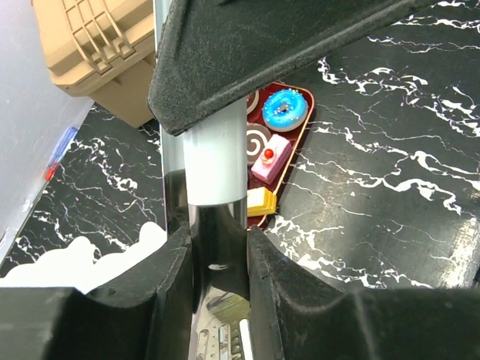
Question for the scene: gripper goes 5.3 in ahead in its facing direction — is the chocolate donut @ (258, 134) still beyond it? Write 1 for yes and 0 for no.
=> 1
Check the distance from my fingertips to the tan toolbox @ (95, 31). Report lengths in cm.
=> 38.9 cm, roughly.
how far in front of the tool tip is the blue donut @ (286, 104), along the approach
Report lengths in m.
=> About 0.340 m, forward only.
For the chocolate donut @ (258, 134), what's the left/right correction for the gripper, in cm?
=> 4.9 cm right, approximately.
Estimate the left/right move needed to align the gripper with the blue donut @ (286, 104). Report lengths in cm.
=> Probably 9.3 cm right.
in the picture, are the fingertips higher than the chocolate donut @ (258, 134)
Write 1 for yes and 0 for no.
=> 0.
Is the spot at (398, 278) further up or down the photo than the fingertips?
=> The spot at (398, 278) is further down in the photo.
